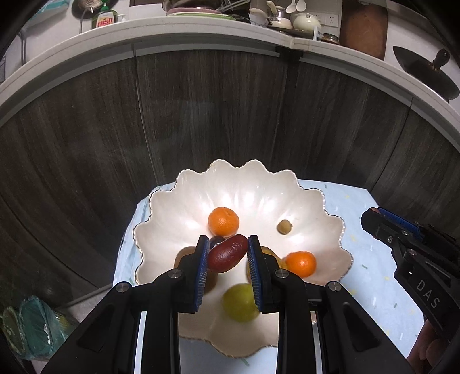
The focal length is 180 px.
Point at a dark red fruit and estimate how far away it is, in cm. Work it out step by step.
Position in the image: (227, 257)
Endpoints: (220, 242), (235, 266)
Size in pixels = √((235 - 220)² + (266 - 242)²) = 28 px
Physical size ≈ 1.9 cm
Distance = focal length · physical size / size in pixels = 180 · 1.9 / 28 = 12.2 cm
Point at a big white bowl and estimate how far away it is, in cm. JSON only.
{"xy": [305, 201], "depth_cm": 27.3}
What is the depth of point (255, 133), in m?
0.534
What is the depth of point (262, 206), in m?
0.306
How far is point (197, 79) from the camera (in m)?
0.314
